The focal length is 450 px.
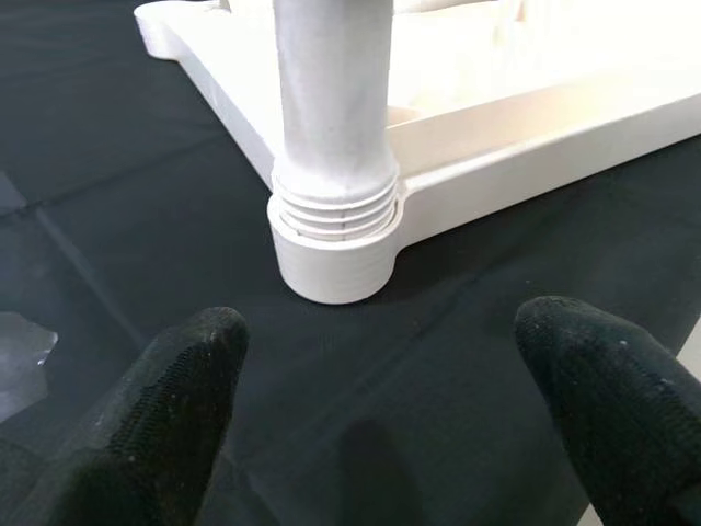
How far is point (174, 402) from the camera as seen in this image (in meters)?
0.070

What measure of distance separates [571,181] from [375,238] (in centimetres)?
15.7

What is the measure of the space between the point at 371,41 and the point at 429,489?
5.57 inches

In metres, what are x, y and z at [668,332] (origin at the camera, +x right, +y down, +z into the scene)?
(0.145, 0.030, 0.203)

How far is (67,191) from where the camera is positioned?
0.262m

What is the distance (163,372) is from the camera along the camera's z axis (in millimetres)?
72

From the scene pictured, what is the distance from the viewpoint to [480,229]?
0.242 meters

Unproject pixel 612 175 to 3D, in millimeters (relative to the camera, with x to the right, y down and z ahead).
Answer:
(170, -57, 287)

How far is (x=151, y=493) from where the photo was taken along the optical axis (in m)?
0.062

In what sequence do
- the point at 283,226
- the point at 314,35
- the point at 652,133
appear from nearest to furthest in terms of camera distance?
1. the point at 314,35
2. the point at 283,226
3. the point at 652,133

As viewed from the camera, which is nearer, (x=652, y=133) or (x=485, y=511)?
(x=485, y=511)

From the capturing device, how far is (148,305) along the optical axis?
0.204 m

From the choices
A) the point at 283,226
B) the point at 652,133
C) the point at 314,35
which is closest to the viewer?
the point at 314,35

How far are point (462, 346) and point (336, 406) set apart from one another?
0.059 meters

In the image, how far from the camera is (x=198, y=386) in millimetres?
77

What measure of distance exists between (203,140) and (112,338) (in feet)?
0.524

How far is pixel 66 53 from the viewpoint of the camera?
411mm

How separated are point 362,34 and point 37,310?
17.9cm

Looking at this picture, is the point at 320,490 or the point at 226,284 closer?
the point at 320,490

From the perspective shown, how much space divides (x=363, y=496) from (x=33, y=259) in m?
0.192

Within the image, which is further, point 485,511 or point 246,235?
point 246,235

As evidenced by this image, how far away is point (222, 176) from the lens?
27.3 centimetres

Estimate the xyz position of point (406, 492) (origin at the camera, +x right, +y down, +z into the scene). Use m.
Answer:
(0.020, 0.076, 0.151)
